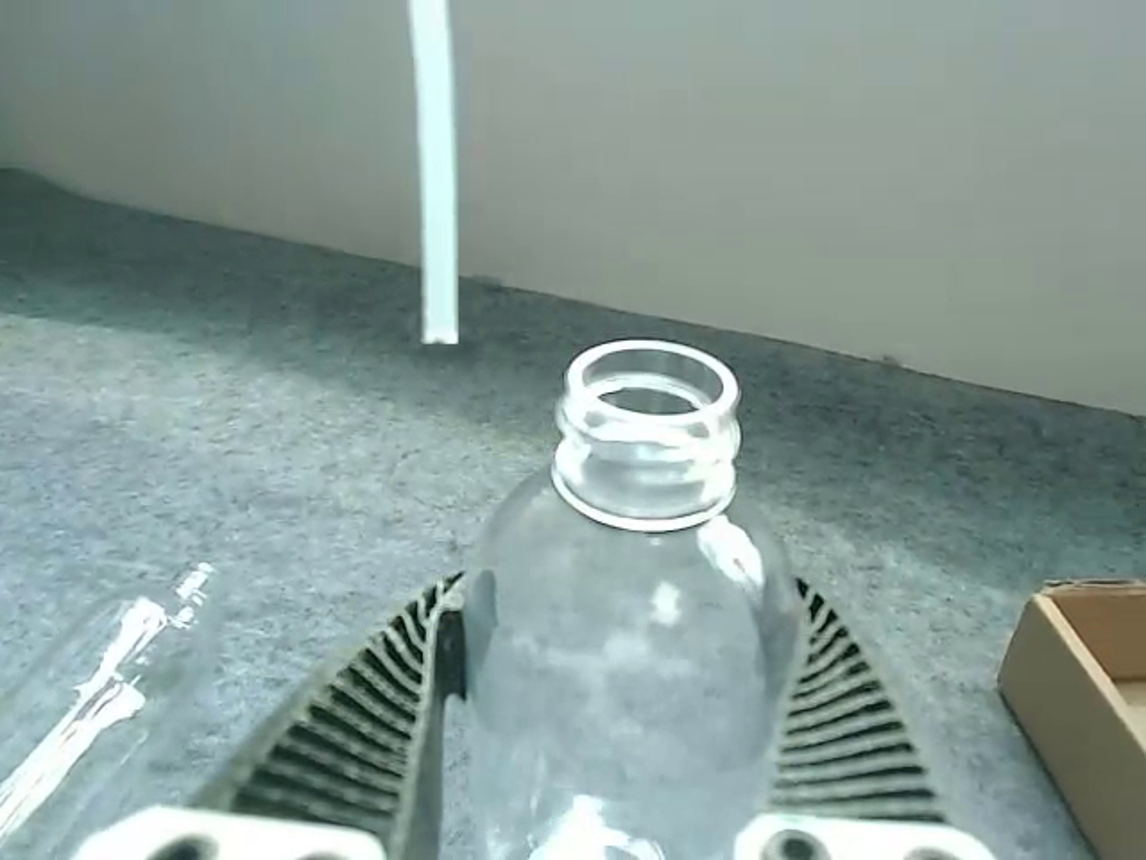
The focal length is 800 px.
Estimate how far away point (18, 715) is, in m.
0.241
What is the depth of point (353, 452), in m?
0.361
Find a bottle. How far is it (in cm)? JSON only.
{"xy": [634, 617], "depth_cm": 9.4}
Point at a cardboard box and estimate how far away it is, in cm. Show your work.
Pixel: (1071, 676)
Endpoints: (1072, 584), (1072, 808)
Span in the image = 808 - 584 = 224 px
Physical span ≈ 6.5 cm
Distance from the camera = focal length · physical span / span in the image = 800 · 6.5 / 224 = 23.2 cm
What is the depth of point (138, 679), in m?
0.255
